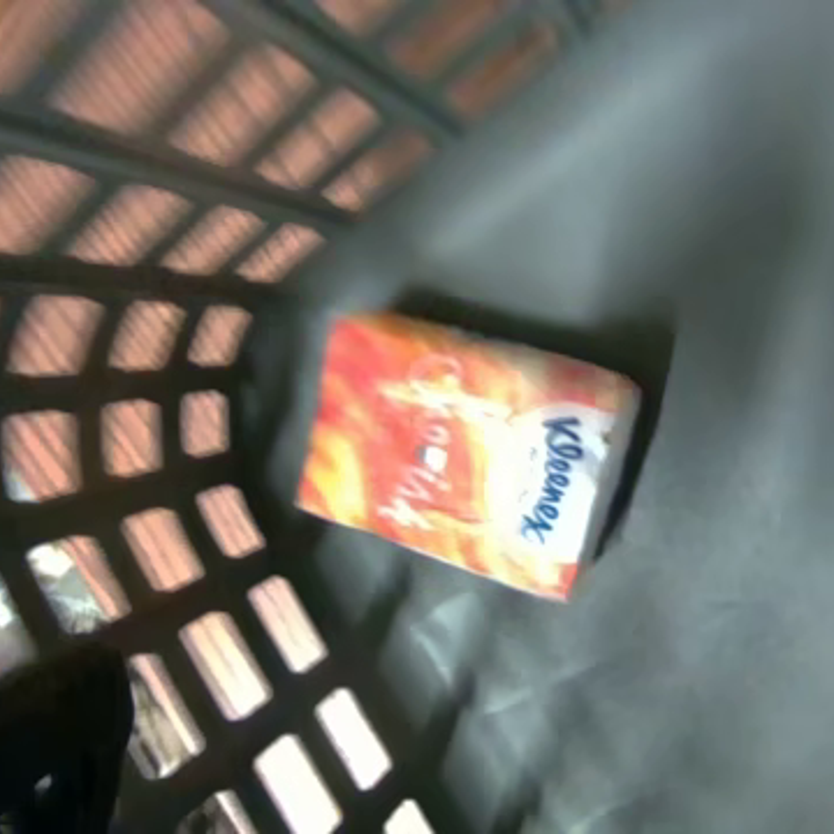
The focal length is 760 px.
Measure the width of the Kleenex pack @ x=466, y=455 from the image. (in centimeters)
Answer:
Probably around 7.3 cm.
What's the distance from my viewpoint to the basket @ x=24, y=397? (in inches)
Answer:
The depth is 6.1 in.
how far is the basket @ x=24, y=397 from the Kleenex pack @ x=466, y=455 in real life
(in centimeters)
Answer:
About 9.3 cm, straight-line.
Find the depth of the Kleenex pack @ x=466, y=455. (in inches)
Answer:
Looks like 6.7 in.
